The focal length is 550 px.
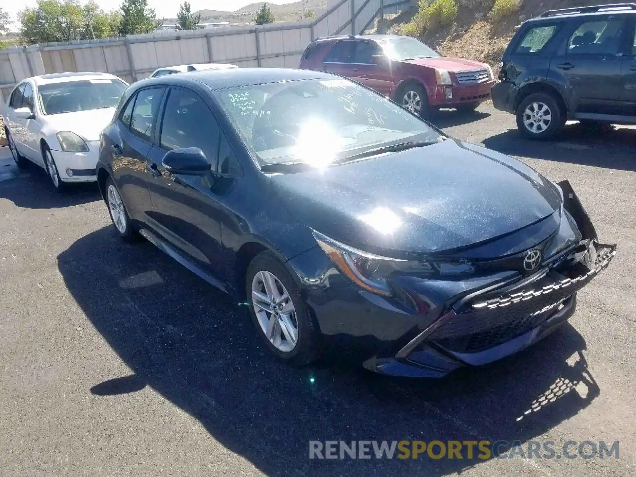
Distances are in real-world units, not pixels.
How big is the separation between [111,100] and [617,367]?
810cm

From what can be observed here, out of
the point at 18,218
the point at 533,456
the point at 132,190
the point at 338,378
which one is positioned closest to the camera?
the point at 533,456

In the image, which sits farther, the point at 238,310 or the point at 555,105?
the point at 555,105

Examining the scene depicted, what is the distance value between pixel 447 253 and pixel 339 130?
5.15ft

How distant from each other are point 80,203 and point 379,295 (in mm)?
5873

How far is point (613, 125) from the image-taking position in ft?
30.5

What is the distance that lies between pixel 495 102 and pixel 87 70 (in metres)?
14.9

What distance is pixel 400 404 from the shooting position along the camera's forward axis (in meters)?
3.02

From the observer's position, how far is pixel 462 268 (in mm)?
2736

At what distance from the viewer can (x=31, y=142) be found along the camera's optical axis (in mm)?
8469

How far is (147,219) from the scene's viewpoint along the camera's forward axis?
4.88 meters

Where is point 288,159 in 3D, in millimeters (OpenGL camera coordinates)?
(-193, 517, -3580)

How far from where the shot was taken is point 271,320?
3.43 metres

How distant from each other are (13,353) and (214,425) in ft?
6.05

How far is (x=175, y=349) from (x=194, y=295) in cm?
80

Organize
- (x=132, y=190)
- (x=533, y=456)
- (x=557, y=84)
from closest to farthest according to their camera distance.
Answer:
(x=533, y=456)
(x=132, y=190)
(x=557, y=84)

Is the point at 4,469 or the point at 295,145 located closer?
the point at 4,469

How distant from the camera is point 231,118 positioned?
3.77 meters

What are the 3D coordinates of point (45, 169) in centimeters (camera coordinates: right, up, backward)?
(-415, 105, -837)

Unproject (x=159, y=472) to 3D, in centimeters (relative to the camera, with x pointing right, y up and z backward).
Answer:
(-78, -115, -270)

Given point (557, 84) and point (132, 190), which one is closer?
point (132, 190)

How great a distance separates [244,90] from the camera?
13.4 feet

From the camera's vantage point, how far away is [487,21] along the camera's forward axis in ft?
62.2
